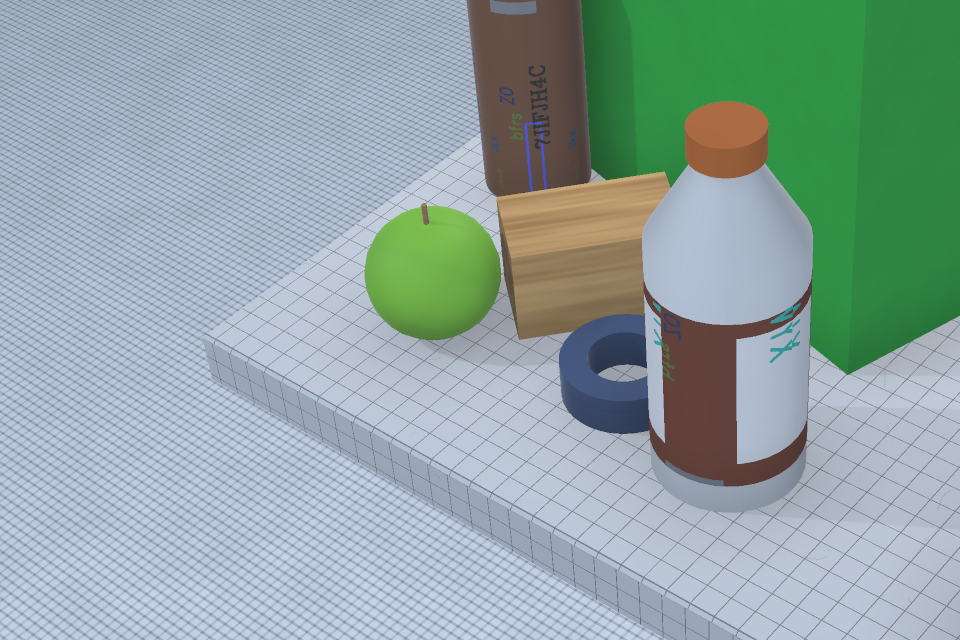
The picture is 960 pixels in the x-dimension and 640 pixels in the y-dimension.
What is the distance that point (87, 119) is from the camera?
2298 millimetres

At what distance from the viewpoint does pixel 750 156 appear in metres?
0.69

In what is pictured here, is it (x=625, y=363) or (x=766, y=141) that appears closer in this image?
(x=766, y=141)

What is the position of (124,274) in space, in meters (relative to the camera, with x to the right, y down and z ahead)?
(-0.382, -0.049, 2.060)

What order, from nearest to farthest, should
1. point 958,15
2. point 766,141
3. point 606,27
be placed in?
point 766,141 → point 958,15 → point 606,27

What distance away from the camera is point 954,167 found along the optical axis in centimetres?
79.5

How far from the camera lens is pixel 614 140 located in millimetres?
930

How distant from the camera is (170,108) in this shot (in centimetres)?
230.1

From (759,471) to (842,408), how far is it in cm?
7.3

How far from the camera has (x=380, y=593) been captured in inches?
66.11

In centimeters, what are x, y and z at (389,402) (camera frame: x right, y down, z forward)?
(-4.0, 3.6, 84.4)

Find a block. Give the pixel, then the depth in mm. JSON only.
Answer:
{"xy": [576, 251], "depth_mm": 840}

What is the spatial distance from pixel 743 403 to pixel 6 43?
1893mm

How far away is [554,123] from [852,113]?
194 mm

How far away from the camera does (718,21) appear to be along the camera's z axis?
2.641ft

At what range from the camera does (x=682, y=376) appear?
0.74 m

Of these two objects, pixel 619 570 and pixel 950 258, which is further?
pixel 950 258
